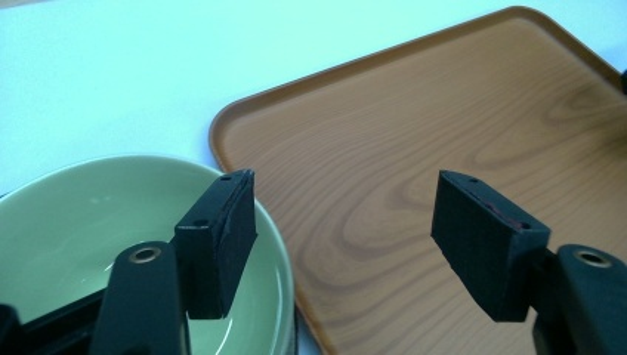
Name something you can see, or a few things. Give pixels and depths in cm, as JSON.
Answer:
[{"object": "tray", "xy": [413, 139], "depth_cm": 25.1}, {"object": "bowl", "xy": [67, 222], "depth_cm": 14.1}]

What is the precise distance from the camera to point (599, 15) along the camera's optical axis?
38.2cm

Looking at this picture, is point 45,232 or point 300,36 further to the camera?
point 300,36

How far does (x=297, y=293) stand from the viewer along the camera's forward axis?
0.611 ft

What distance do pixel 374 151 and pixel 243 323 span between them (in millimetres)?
148

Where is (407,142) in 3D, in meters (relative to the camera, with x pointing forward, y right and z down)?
(0.250, 0.073, -0.027)

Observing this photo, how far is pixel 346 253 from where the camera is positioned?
7.92 inches

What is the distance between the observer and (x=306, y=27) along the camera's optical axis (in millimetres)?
299

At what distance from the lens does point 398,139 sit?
249mm

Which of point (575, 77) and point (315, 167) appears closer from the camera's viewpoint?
point (315, 167)

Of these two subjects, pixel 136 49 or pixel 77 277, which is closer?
pixel 77 277

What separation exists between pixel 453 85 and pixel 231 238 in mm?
273

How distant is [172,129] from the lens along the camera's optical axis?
0.226 metres

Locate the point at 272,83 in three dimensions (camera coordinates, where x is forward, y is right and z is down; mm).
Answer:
(259, -33, -76)

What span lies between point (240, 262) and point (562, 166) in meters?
0.286

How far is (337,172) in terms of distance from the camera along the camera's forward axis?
0.747 feet

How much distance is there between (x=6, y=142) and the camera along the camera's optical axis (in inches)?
8.01

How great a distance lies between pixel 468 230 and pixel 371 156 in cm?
15.7
